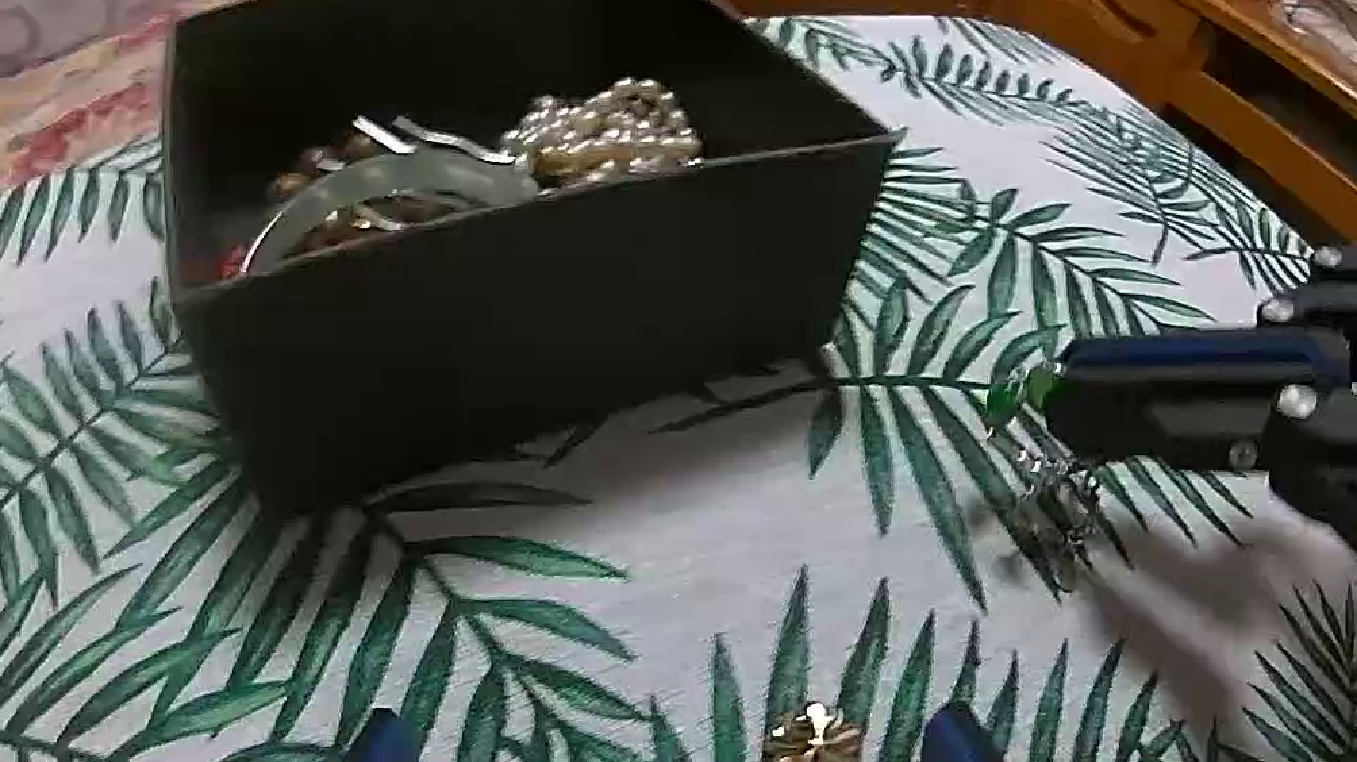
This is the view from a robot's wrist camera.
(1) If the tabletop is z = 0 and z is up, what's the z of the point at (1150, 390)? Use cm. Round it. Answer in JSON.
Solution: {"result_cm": 4}
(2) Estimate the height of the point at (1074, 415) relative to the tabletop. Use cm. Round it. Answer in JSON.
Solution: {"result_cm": 3}
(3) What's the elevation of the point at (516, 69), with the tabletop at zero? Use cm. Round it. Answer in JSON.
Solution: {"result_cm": 2}
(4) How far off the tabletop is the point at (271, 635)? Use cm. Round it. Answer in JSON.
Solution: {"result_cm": 0}
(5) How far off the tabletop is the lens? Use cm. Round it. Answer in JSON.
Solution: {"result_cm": 13}
